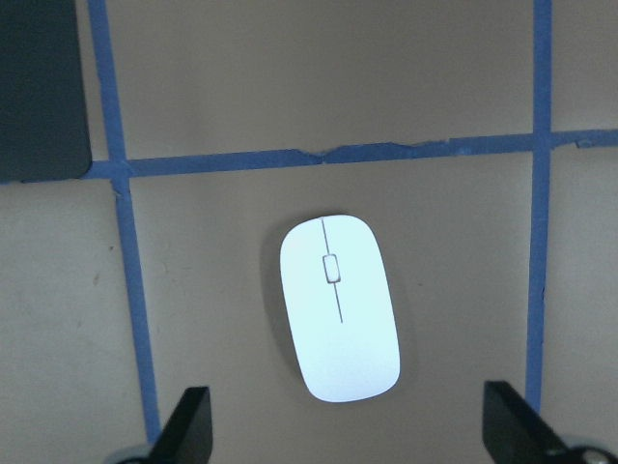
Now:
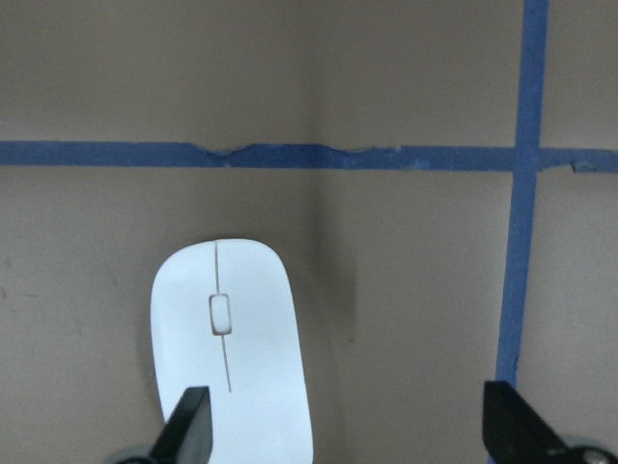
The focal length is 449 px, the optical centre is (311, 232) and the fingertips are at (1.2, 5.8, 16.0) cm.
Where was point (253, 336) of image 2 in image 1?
[356, 282]
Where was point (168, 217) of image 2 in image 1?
[284, 203]
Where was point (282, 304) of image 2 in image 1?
[374, 259]
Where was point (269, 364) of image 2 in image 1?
[368, 301]
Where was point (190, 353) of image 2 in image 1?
[312, 297]
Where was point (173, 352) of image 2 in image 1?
[300, 297]
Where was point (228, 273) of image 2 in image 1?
[334, 239]
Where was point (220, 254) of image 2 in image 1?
[326, 227]
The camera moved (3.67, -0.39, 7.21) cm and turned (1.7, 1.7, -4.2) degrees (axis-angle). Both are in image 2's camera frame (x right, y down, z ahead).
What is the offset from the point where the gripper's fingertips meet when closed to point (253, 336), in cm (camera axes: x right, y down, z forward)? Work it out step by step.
Same point in image 1: (356, 282)
Lens distortion: small
Corrected for the turn = (356, 282) rotated by (-1.7, -1.7, 4.2) degrees = (338, 298)
Disparity in x = 338 - 253 = 85 px
Pixels from centre = 338 - 311 = 27 px
Depth = (focal length * move right - pixels from centre * move ahead) / disparity = (449 * 3.67 - 27 * 7.21) / 85 = (1647.83 - 194.67) / 85 = 1453.16 / 85 = 17.1 cm
Right of the camera = (x - centre x) * depth / focal length = (253 - 311) * 17.1 / 449 = -2.2 cm
Down from the camera = (y - centre y) * depth / focal length = (336 - 232) * 17.1 / 449 = 4.0 cm
From the fingertips = (right, down, depth) - fingertips = (-2.2, 4.0, 17.1) - (1.2, 5.8, 16.0) = (-3.4, -1.8, 1.1) cm
If I closed now, would that point be between the fingertips? maybe
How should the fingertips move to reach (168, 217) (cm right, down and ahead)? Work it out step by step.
Same point in image 1: (284, 203)
Lens distortion: small
Corrected for the turn = (284, 203) rotated by (-1.7, -1.7, 4.2) degrees = (272, 214)
Disparity in x = 272 - 168 = 104 px
Pixels from centre = 272 - 311 = -39 px
Depth = (focal length * move right - pixels from centre * move ahead) / disparity = (449 * 3.67 - (-39) * 7.21) / 104 = (1647.83 - (-281.19)) / 104 = 1929.02 / 104 = 18.5 cm
Right of the camera = (x - centre x) * depth / focal length = (168 - 311) * 18.5 / 449 = -5.9 cm
Down from the camera = (y - centre y) * depth / focal length = (217 - 232) * 18.5 / 449 = -0.6 cm
From the fingertips = (right, down, depth) - fingertips = (-5.9, -0.6, 18.5) - (1.2, 5.8, 16.0) = (-7.1, -6.4, 2.5) cm
If I closed now, would that point be between the fingertips? no
